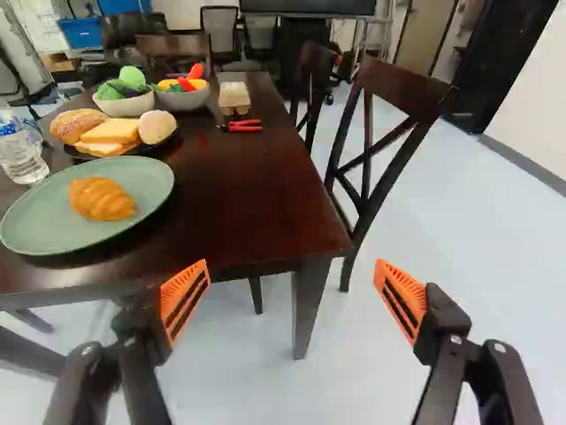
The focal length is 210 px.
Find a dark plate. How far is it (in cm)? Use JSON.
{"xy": [164, 141], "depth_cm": 50.4}
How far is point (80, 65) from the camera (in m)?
2.652
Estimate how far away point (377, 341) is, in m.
0.850
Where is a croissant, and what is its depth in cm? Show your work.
Position in the image: (103, 197)
Edge pixels: (102, 177), (102, 220)
Size in pixels = 220 - 177 = 43 px
Actual size ~ 6.9 cm
Depth = focal length * actual size / size in pixels = 210 * 6.9 / 43 = 33.7 cm
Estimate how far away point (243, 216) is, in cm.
34.5
